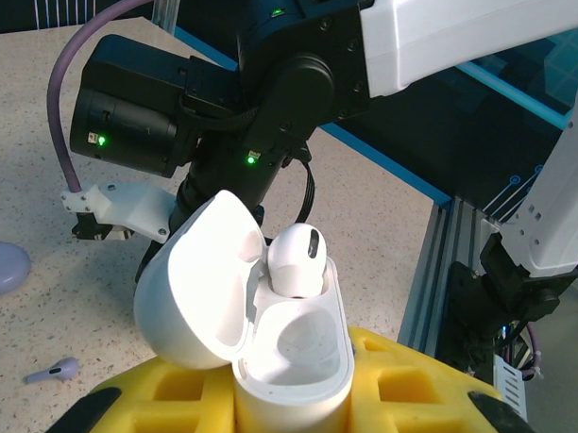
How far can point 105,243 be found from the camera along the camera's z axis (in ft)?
1.215

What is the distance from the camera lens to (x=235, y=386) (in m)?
0.060

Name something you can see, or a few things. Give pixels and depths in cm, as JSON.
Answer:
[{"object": "seated earbud", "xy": [297, 261], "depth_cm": 8.5}]

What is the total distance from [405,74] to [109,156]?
0.171 metres

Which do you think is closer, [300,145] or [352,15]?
[352,15]

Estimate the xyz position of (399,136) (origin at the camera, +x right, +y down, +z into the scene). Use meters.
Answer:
(0.218, -0.160, 0.730)

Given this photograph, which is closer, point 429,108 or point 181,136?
point 181,136

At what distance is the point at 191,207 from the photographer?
25.2cm

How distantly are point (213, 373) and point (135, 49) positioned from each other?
0.195 meters

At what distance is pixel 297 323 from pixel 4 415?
0.289 m

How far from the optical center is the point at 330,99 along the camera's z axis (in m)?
0.182

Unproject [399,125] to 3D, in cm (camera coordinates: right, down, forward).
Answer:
(21.7, -17.7, 71.9)

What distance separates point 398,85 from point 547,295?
12.79 inches

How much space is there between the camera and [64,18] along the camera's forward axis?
619mm

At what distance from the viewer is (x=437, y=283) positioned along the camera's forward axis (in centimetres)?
53.6

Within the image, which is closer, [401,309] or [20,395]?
[20,395]

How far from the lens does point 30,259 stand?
0.318 m

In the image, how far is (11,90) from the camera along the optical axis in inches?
18.46
